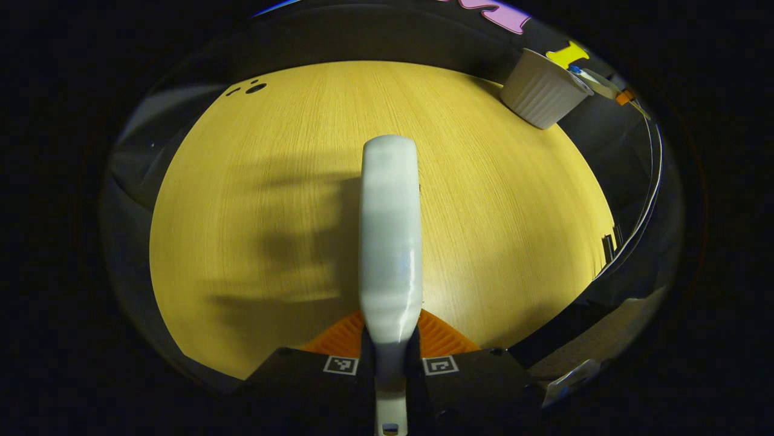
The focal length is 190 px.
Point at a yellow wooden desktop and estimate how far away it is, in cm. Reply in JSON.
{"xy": [496, 200], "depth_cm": 22.2}
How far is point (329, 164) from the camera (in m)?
0.202
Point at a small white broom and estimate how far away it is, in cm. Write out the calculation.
Position in the image: (390, 236)
Endpoints: (359, 285), (422, 285)
Size in pixels = 422 - 359 = 63 px
True size ~ 3.3 cm
Depth = focal length * true size / size in pixels = 190 * 3.3 / 63 = 10.0 cm
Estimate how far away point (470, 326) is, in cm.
17.4
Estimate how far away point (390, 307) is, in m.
0.087
